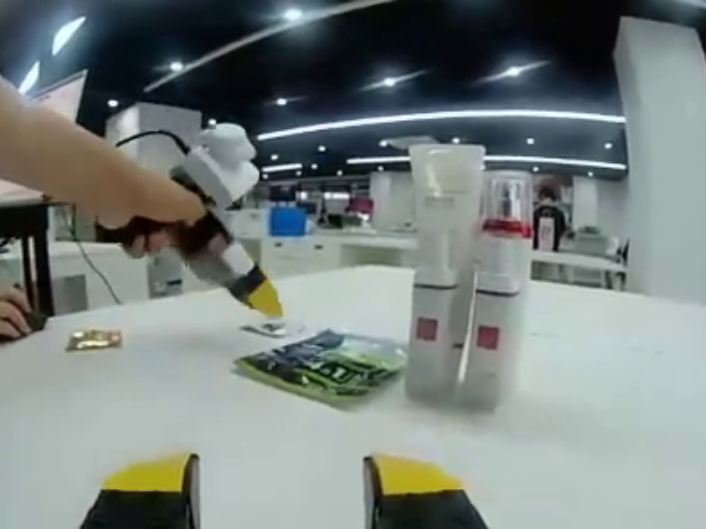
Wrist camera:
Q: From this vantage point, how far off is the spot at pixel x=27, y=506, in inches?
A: 3.9 inches
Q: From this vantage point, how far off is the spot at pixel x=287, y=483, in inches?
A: 6.5 inches
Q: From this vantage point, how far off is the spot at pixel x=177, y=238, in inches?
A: 12.8 inches
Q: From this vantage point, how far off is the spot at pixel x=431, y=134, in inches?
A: 209.8 inches
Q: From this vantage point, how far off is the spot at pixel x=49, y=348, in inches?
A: 11.7 inches
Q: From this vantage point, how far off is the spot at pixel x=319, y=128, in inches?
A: 213.4 inches
